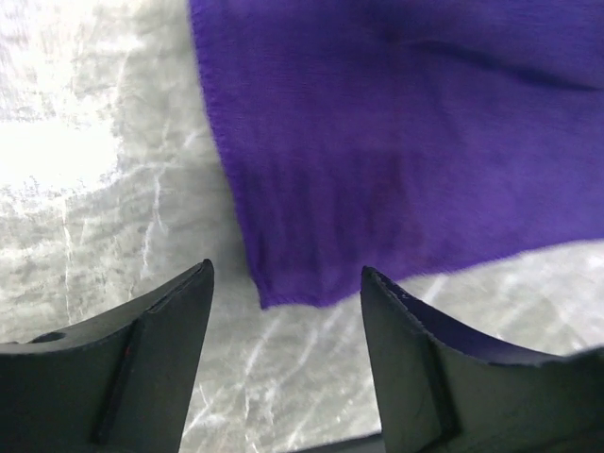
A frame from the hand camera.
nearer of the spot at pixel [536, 335] and the spot at pixel [84, 49]: The spot at pixel [84, 49]
nearer of the spot at pixel [92, 65] and the spot at pixel [410, 94]: The spot at pixel [92, 65]
nearer of the spot at pixel [209, 362] and the spot at pixel [81, 22]: The spot at pixel [81, 22]
